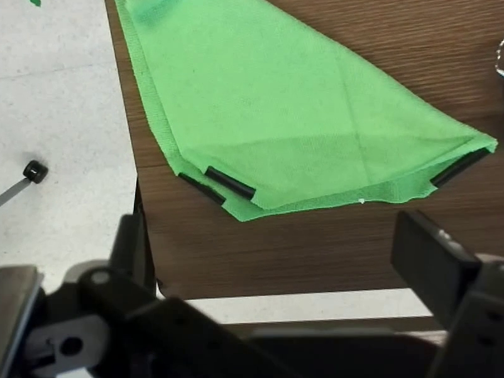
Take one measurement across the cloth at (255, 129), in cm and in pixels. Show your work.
True size ≈ 16.5 cm
Edges: (213, 199), (316, 31)
Apparent size = sqrt((316 - 213)^2 + (199 - 31)^2) = 197 px
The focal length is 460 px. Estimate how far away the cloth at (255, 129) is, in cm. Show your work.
Distance = focal length * true size / apparent size = 460 * 16.5 / 197 = 38.5 cm
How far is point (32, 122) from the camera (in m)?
1.18
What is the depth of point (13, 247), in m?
1.28
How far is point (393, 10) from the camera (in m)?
0.36
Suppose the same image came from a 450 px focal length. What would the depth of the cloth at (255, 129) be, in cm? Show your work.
Distance = focal length * true size / apparent size = 450 * 16.5 / 197 = 37.7 cm
